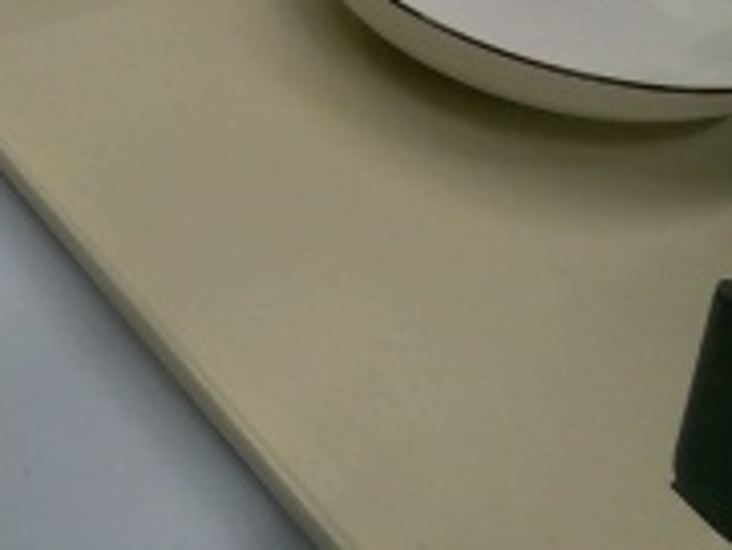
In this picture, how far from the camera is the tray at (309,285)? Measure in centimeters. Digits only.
21.3
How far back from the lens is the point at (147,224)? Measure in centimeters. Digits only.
21.3
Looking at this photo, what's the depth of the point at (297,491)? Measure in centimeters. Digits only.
16.4
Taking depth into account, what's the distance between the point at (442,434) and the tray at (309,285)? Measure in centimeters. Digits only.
4.8
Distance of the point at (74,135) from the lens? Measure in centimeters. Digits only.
22.9
